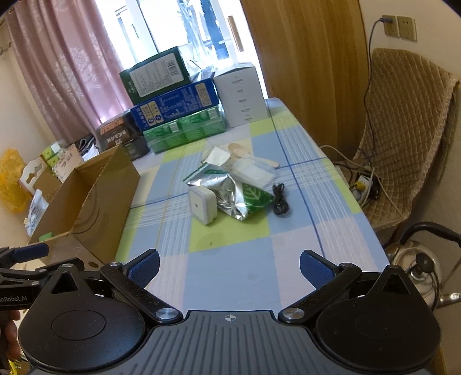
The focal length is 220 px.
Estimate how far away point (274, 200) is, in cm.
39.4
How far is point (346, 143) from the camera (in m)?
0.938
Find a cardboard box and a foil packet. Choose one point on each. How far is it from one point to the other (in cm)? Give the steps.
Cardboard box: at (85, 215), depth: about 35.5 cm
Foil packet: at (237, 198), depth: about 38.7 cm
Gap across the image: about 30.0 cm
Depth gap = 38.7 - 35.5 = 3.2 cm
Total distance = sqrt(gap across the image^2 + depth gap^2) = sqrt(30.0^2 + 3.2^2) = 30.2 cm
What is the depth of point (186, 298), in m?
0.305
